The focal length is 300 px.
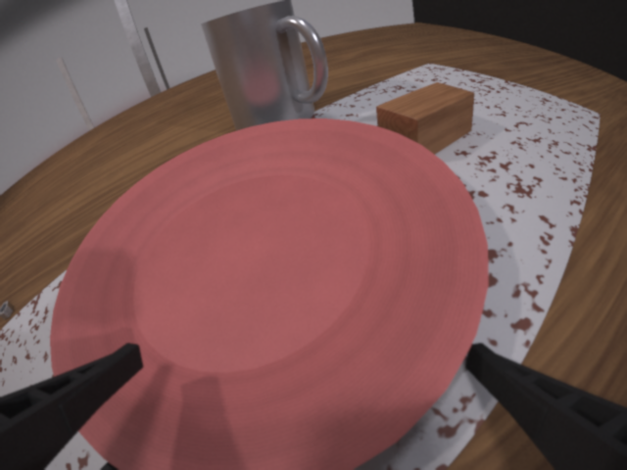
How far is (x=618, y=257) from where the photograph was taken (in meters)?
0.10

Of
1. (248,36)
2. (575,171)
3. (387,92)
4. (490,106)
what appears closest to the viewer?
(575,171)

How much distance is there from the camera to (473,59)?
0.34 meters

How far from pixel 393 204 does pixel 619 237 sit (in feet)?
0.43

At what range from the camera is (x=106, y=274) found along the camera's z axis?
0.14m

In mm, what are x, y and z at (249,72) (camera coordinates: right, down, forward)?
(-48, -121, 199)

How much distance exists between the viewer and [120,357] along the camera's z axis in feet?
0.24

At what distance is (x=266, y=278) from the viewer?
126mm

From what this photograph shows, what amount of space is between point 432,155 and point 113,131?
1.632ft

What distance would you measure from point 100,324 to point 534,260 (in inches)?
7.90

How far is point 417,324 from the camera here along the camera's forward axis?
0.287 feet

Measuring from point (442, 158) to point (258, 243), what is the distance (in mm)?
122

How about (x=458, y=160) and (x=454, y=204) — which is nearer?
(x=454, y=204)

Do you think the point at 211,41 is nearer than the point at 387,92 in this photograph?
Yes

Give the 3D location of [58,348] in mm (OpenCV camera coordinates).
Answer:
(-116, 51, 96)

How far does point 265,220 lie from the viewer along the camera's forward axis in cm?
15.3

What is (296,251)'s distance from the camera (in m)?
0.13
